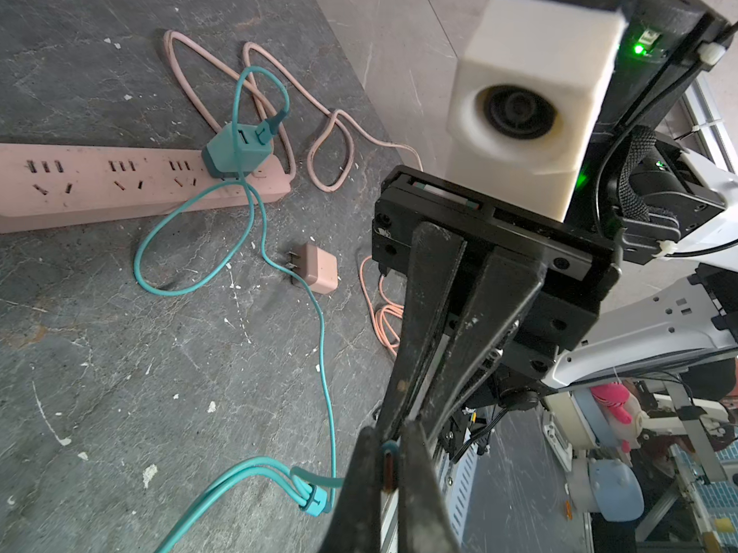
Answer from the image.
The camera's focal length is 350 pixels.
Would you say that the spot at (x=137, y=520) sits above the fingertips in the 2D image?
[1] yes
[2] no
[2] no

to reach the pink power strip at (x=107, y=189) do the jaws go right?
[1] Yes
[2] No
[2] No

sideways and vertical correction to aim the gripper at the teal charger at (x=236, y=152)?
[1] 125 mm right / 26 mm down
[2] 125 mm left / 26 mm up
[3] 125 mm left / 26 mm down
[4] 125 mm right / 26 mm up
[2] 125 mm left / 26 mm up

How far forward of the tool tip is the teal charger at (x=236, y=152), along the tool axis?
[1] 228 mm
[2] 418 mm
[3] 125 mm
[1] 228 mm

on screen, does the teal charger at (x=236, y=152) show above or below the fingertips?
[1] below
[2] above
[2] above

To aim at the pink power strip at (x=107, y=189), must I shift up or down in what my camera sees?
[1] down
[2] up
[2] up

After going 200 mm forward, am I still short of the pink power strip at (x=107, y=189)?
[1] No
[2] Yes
[1] No

